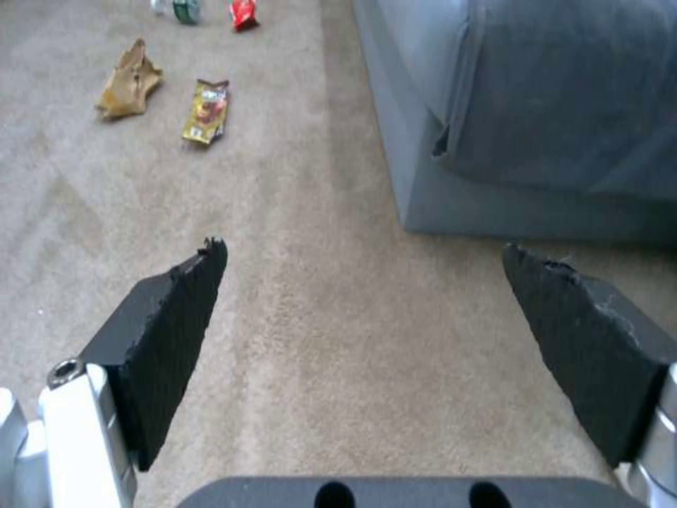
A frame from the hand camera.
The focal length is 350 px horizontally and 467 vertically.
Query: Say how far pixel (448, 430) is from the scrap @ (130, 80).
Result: Approximately 81.6 cm.
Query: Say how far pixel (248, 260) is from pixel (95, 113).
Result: Approximately 49.9 cm.
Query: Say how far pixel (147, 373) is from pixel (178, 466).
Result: Approximately 35.5 cm.
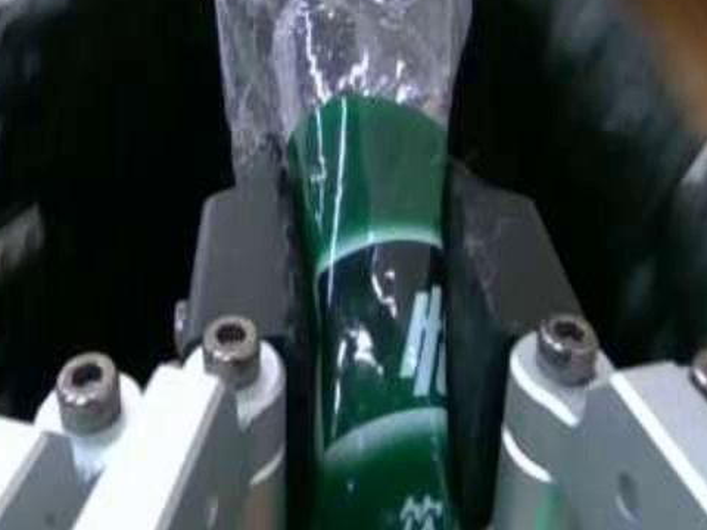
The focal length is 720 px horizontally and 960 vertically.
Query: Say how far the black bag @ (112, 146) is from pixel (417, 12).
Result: Approximately 18.1 cm.
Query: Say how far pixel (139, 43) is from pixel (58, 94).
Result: Approximately 3.3 cm.
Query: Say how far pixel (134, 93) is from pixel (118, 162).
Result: Approximately 2.3 cm.
